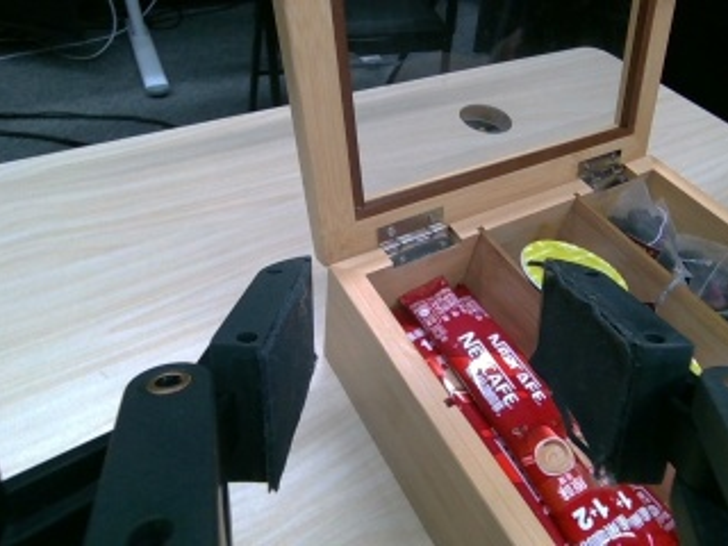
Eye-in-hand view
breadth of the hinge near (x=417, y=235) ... 1.9 centimetres.
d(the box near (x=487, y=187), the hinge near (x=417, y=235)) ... 4.8 centimetres.
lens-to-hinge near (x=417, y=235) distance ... 23.9 centimetres.
